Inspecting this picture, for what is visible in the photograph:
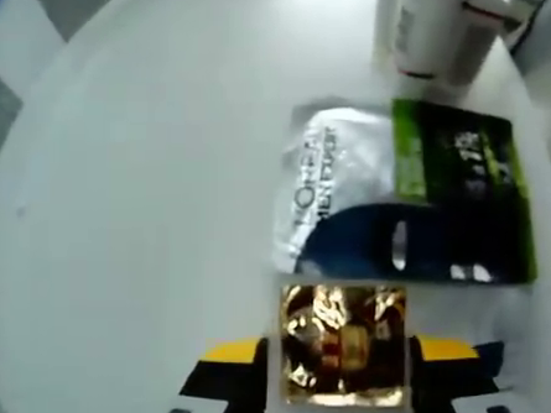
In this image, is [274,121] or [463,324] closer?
[463,324]

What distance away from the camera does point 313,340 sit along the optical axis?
0.116 meters

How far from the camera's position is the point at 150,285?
0.150 m

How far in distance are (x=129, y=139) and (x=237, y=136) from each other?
11.1cm

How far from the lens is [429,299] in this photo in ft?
0.361

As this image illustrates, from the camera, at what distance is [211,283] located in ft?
0.462

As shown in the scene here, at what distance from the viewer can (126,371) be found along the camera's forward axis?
134 mm

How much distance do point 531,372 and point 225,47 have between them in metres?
0.354

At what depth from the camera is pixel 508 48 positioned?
158mm

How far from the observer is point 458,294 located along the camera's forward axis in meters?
0.106

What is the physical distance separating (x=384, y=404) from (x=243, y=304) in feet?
0.298

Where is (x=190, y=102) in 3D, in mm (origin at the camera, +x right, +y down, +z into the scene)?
(-74, -86, 199)

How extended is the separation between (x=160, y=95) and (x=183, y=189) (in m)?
0.115

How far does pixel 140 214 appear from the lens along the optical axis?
170mm

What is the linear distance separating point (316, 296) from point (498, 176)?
13.3 cm

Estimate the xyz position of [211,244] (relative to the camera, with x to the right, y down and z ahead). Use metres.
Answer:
(-0.038, 0.021, 0.149)

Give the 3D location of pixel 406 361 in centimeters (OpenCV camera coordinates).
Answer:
(6.1, 7.6, 10.0)

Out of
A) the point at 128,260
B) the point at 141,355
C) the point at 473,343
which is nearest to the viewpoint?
the point at 473,343

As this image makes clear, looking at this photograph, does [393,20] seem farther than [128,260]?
No

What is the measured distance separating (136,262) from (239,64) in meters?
0.173

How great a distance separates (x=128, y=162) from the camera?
19.3 cm

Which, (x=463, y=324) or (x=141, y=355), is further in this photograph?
(x=141, y=355)

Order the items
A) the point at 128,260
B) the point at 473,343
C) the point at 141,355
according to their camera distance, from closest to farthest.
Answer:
the point at 473,343 < the point at 141,355 < the point at 128,260
